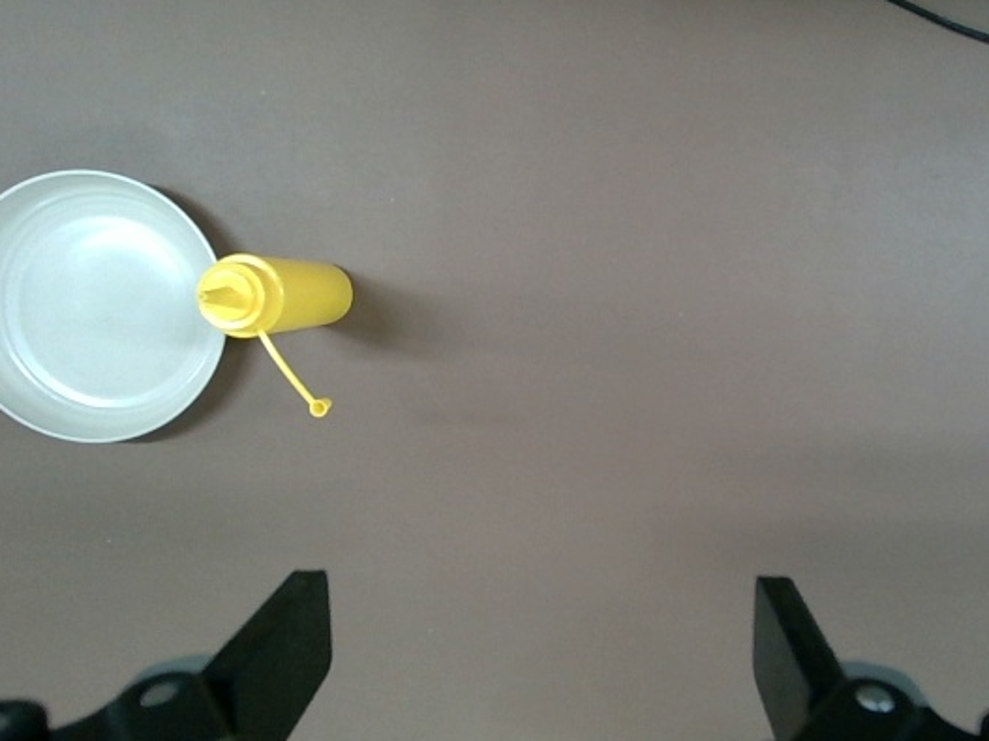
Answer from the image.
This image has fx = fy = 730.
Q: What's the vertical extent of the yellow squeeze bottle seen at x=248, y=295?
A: about 6.1 inches
